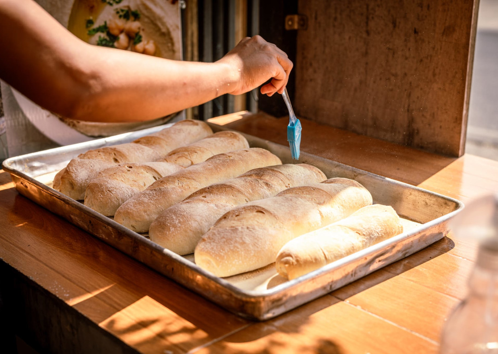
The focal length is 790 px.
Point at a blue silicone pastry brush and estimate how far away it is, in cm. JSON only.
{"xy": [293, 128], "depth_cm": 129.1}
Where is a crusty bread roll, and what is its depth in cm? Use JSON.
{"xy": [275, 224], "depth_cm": 107.1}
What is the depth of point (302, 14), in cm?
173.2
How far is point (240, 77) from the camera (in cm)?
105.8
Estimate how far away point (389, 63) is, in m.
1.572
